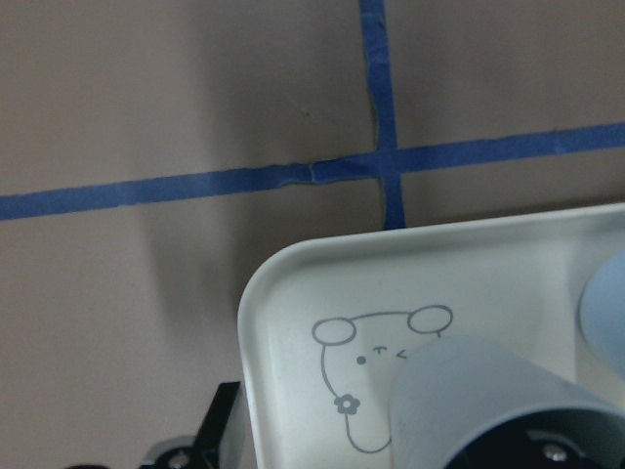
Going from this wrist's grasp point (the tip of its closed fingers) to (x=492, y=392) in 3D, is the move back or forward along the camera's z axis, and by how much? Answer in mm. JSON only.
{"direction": "back", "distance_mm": 20}

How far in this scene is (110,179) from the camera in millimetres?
186

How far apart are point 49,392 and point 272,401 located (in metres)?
0.10

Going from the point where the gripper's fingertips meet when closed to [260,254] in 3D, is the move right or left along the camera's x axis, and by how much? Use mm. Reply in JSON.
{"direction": "left", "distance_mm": 36}

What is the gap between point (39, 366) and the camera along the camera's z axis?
0.20 m

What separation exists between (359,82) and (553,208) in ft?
0.32

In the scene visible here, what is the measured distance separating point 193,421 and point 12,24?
0.18 m

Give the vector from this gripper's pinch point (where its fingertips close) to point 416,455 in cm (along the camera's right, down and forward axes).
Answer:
(1.9, 1.1, -1.9)

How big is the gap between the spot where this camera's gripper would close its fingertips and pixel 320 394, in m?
0.04

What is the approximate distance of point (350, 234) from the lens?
0.19m

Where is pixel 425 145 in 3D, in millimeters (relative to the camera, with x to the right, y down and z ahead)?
(46, -38, 188)

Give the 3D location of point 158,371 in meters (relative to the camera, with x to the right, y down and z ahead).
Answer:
(-0.068, 0.059, 0.197)

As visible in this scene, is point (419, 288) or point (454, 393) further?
point (419, 288)

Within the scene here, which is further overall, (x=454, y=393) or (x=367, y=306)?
(x=367, y=306)

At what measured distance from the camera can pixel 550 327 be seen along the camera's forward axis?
194mm

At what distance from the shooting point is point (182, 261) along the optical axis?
0.626 feet

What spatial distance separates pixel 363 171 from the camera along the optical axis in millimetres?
188

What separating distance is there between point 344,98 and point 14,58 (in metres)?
0.13

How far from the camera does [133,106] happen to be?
0.18 meters

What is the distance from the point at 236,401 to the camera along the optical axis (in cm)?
13.9

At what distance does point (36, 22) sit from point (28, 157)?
2.09 inches

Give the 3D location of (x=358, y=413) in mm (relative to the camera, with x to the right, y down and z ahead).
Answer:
(19, 78, 198)

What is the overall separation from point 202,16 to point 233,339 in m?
0.13

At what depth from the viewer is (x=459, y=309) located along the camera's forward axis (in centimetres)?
19.3
